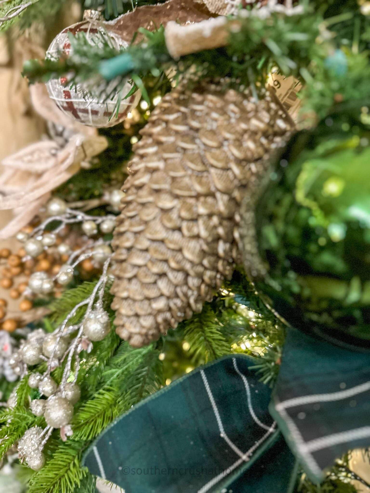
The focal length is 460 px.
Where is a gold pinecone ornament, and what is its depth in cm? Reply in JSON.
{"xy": [188, 203], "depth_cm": 23.2}
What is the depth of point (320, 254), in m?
0.198
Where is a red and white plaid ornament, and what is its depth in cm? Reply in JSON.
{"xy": [78, 93], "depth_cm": 30.0}
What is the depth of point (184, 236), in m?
0.232
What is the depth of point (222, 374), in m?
0.296
